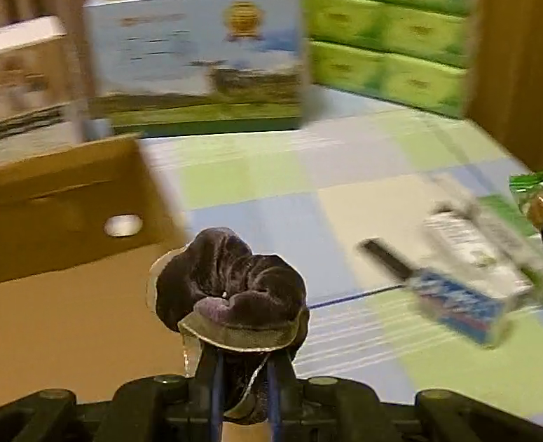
Comparing the spot at (230, 150) and the spot at (469, 437), the smaller distance from the camera belongs to the spot at (469, 437).
In camera coordinates, the spot at (530, 114) has a depth of 104.3 centimetres.
In camera coordinates, the spot at (293, 69) has a depth of 68.4 centimetres.
